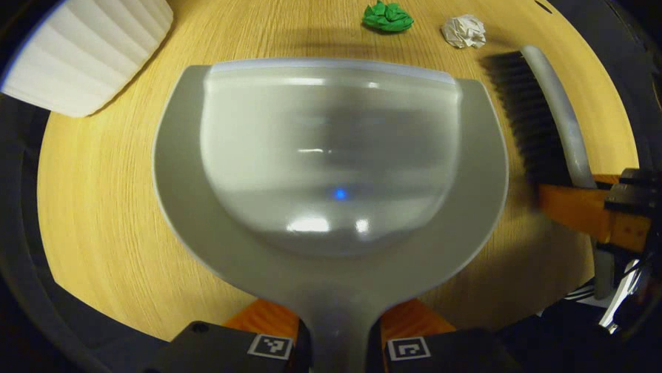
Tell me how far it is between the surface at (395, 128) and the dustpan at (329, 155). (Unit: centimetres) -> 4.8
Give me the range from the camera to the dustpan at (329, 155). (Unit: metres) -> 0.148
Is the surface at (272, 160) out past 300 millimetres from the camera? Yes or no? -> no
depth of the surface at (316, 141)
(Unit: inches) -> 5.8
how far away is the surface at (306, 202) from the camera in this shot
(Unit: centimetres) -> 14.5
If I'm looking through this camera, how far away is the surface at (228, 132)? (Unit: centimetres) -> 14.5
